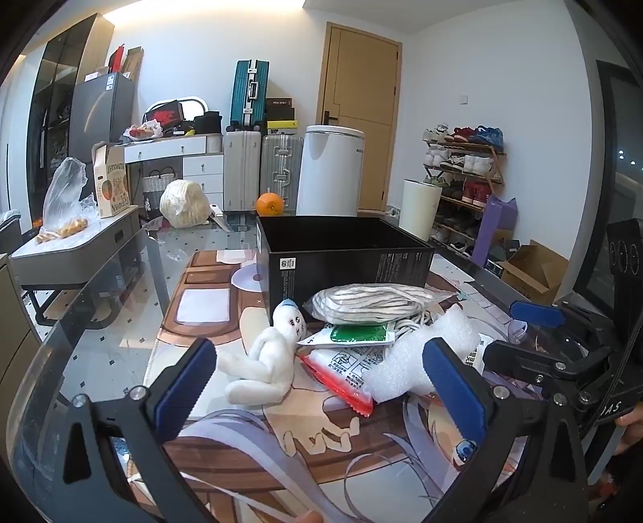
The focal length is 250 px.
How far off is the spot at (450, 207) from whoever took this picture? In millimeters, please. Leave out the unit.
1751
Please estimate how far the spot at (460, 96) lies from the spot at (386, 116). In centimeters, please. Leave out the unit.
101
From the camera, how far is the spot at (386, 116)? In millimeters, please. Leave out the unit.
2330
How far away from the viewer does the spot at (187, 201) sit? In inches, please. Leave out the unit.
17
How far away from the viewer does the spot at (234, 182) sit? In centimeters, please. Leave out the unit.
183
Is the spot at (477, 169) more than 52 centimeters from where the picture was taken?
yes
